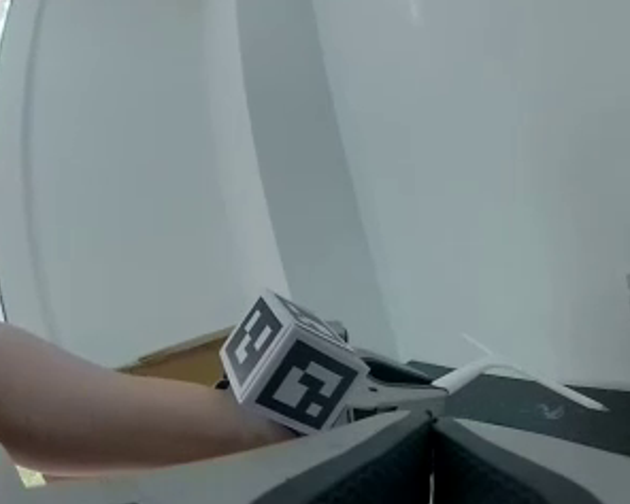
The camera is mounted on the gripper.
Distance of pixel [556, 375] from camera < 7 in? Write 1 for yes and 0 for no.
0
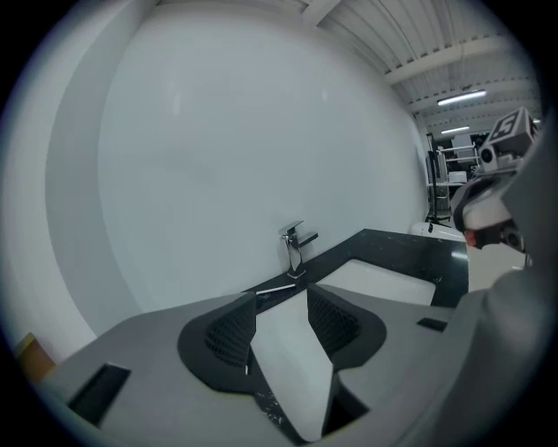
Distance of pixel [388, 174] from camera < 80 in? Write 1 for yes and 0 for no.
1
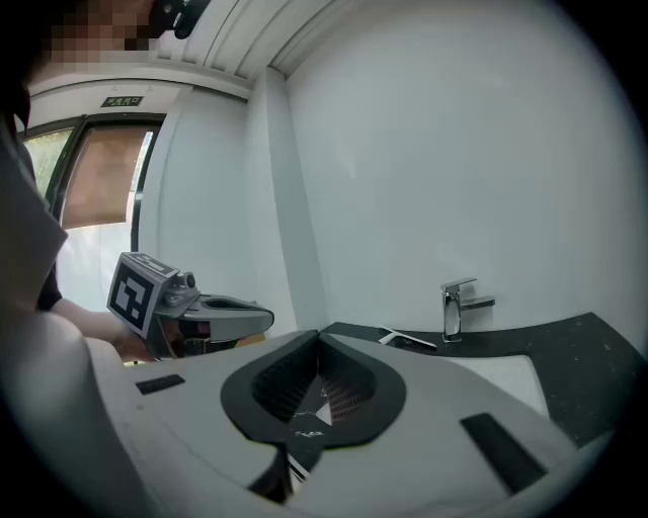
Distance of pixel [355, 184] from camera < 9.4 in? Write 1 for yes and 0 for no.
0
